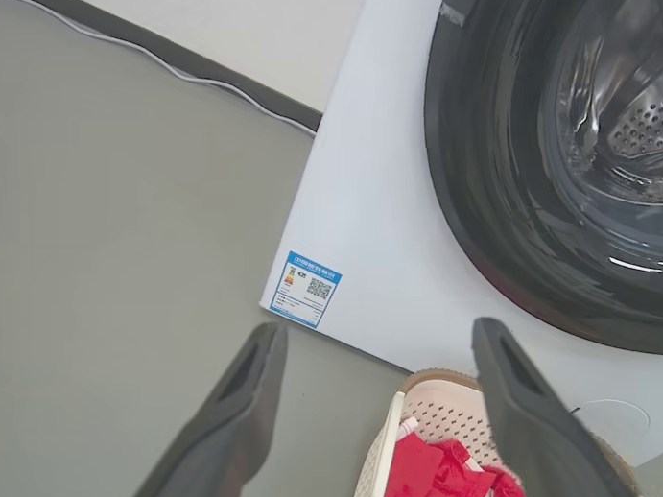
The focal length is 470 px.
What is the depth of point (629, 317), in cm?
48.8
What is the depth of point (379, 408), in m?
0.600
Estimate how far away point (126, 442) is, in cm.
43.6
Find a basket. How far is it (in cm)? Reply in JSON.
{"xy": [438, 399], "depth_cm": 50.2}
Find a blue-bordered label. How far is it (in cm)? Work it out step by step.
Pixel: (309, 281)
Edge pixels: (279, 280), (328, 302)
Apparent size = √((328 - 279)² + (302 - 280)²) = 54 px
Actual size ≈ 6.8 cm
Depth = focal length · actual size / apparent size = 470 · 6.8 / 54 = 59.2 cm
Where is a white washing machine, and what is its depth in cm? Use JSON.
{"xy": [654, 159], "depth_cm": 44.2}
